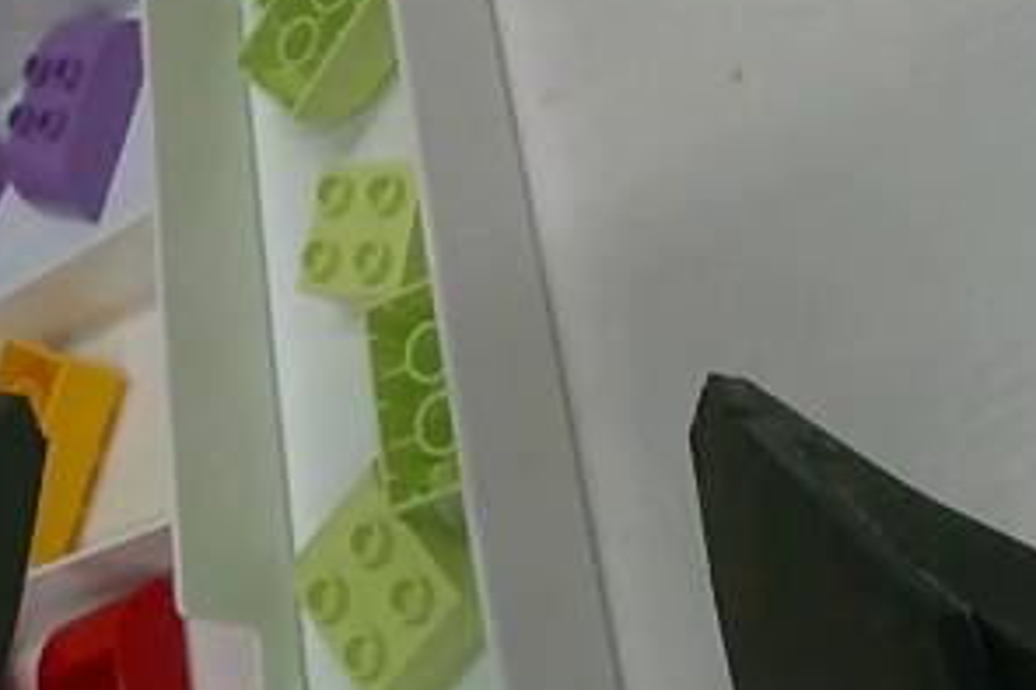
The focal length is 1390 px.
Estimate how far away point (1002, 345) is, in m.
0.246
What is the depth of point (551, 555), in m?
0.266
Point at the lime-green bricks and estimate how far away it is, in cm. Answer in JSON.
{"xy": [362, 232], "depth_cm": 31.8}
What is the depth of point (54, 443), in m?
0.363
